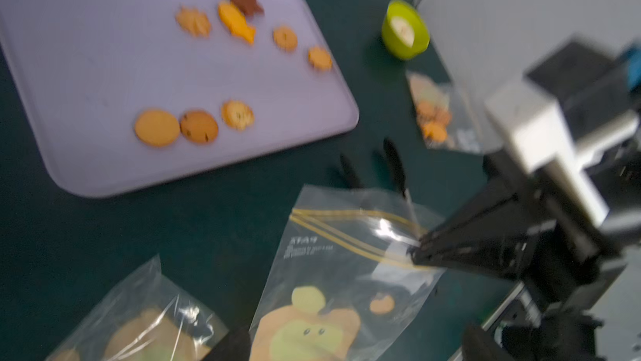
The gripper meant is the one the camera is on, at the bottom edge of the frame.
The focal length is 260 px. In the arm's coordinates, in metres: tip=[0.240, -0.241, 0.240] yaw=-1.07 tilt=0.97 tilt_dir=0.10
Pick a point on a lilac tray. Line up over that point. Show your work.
Lilac tray: at (103, 58)
Going straight down, the gripper lands at: (248, 320)
Offset right in the image: about -0.192 m
Offset up in the image: about 0.257 m
Image right, in the arm's axes = (cos(yaw), sin(yaw)) = (cos(-1.07), sin(-1.07)) = (0.480, -0.877)
Image up, in the arm's axes = (-sin(yaw), cos(yaw)) = (0.877, 0.480)
Move = offset right * image right + offset up * image up = -0.192 * (0.480, -0.877) + 0.257 * (0.877, 0.480) = (0.133, 0.292) m
Target = tip + move = (0.240, -0.241) + (0.133, 0.292) = (0.373, 0.051) m
Length of the move = sqrt(0.133^2 + 0.292^2) = 0.321 m
Lined up before moving (within 0.02 m)? 0.321 >= 0.02, so no
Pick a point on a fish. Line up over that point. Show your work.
Fish: at (233, 19)
Going straight down, the gripper lands at: (248, 320)
Offset right in the image: about -0.077 m
Offset up in the image: about 0.377 m
Image right, in the arm's axes = (cos(yaw), sin(yaw)) = (cos(-1.07), sin(-1.07)) = (0.480, -0.877)
Image up, in the arm's axes = (-sin(yaw), cos(yaw)) = (0.877, 0.480)
Move = offset right * image right + offset up * image up = -0.077 * (0.480, -0.877) + 0.377 * (0.877, 0.480) = (0.294, 0.248) m
Target = tip + move = (0.240, -0.241) + (0.294, 0.248) = (0.534, 0.007) m
Length of the move = sqrt(0.294^2 + 0.248^2) = 0.385 m
Lined up before moving (within 0.02 m)? 0.385 >= 0.02, so no
